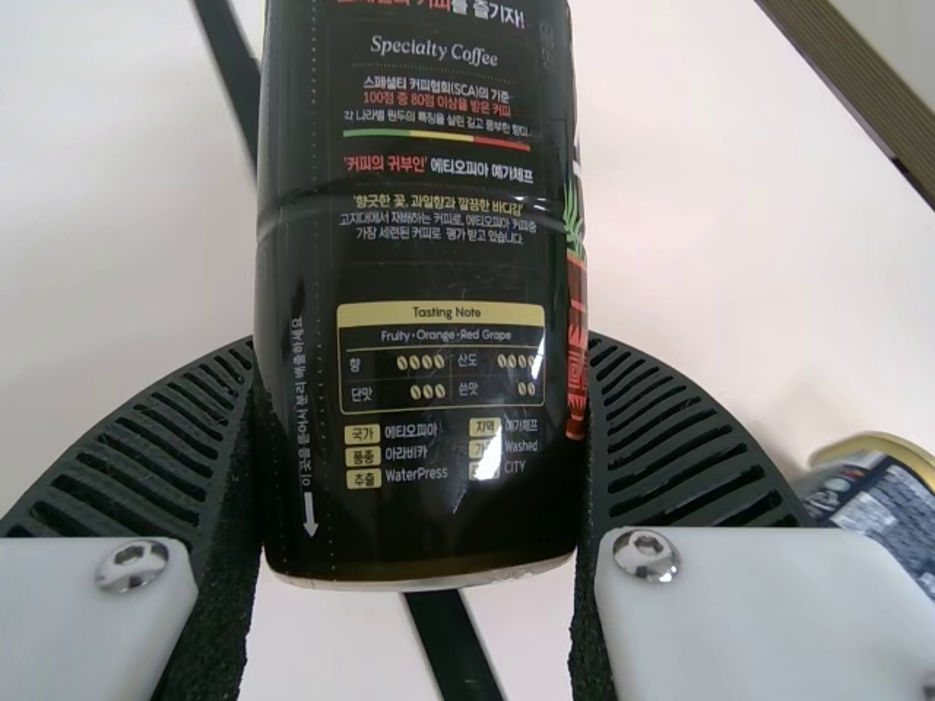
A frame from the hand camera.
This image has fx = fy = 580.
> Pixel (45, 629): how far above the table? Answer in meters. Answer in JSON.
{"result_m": 0.143}
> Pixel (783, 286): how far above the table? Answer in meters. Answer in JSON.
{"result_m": 0.000}
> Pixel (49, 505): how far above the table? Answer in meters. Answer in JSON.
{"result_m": 0.128}
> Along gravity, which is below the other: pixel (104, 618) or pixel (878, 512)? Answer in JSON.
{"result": "pixel (878, 512)"}
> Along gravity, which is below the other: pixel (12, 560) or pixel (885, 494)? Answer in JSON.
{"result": "pixel (885, 494)"}
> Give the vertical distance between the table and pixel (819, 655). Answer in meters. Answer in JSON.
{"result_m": 0.154}
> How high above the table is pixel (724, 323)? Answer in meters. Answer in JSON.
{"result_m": 0.000}
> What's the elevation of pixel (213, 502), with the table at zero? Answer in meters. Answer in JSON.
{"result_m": 0.128}
